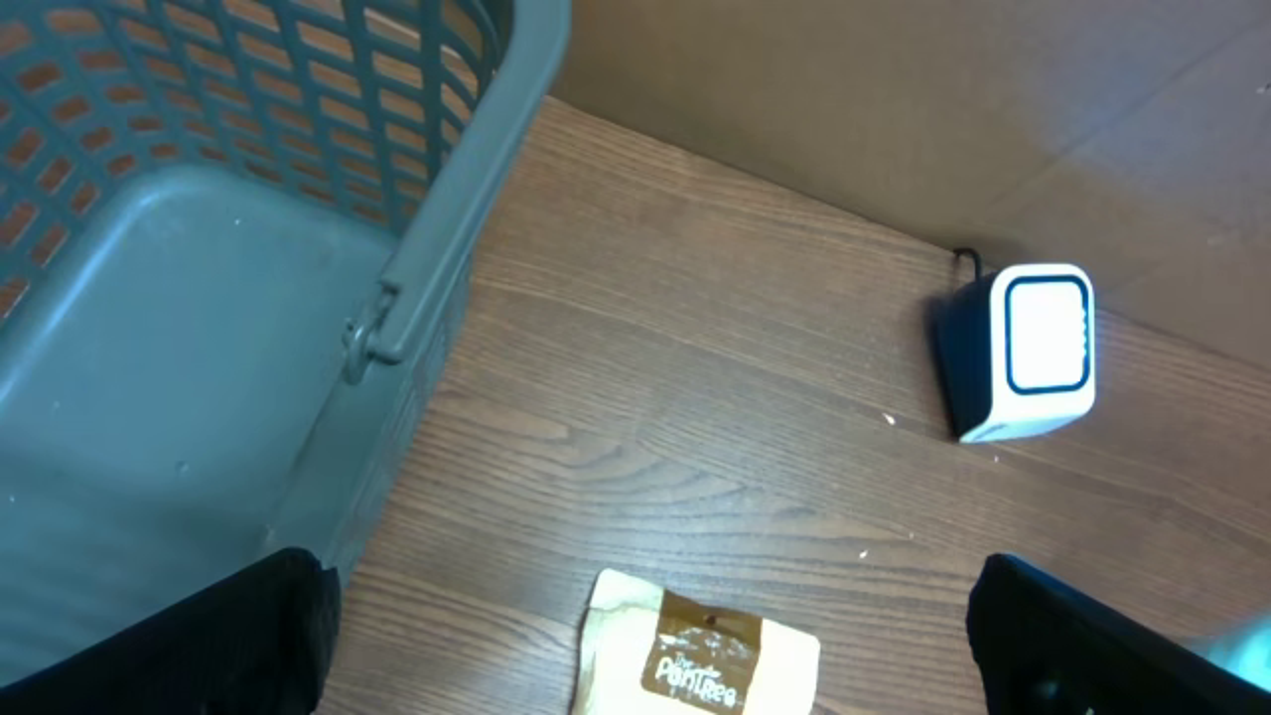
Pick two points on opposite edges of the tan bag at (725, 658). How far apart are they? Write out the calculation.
True size ≈ 15.7 cm
Opposite edges: (583, 641), (817, 670)
Size in pixels = √((817 − 583)² + (670 − 641)²) = 236 px
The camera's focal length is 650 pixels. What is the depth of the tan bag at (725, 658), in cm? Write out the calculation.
Distance from the camera = focal length × true size ÷ size in pixels = 650 × 15.7 ÷ 236 = 43.2 cm
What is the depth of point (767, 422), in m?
0.48
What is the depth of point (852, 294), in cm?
53.2
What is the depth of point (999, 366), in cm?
45.5
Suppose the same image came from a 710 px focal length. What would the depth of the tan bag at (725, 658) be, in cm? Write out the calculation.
Distance from the camera = focal length × true size ÷ size in pixels = 710 × 15.7 ÷ 236 = 47.2 cm
